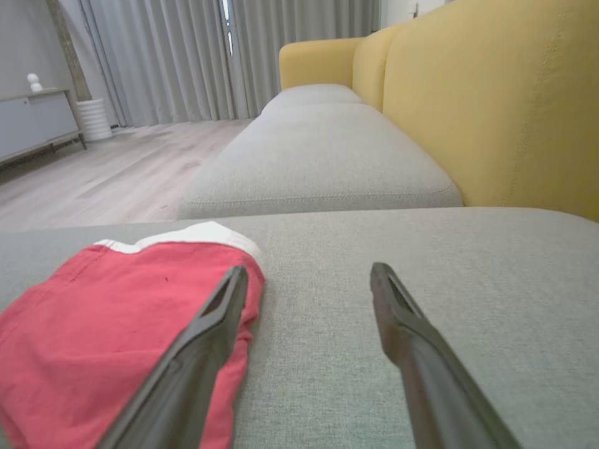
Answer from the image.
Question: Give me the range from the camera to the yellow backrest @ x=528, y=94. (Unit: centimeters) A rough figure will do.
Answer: ~45 centimeters

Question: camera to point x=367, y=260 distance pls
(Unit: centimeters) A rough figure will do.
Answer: ~28 centimeters

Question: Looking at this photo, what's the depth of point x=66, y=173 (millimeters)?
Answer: ~2064 millimeters

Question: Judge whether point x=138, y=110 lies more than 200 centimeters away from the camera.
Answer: Yes

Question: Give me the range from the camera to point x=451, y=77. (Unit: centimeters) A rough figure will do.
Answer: ~68 centimeters

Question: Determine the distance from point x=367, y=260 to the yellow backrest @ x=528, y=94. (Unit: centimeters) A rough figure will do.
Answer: ~39 centimeters

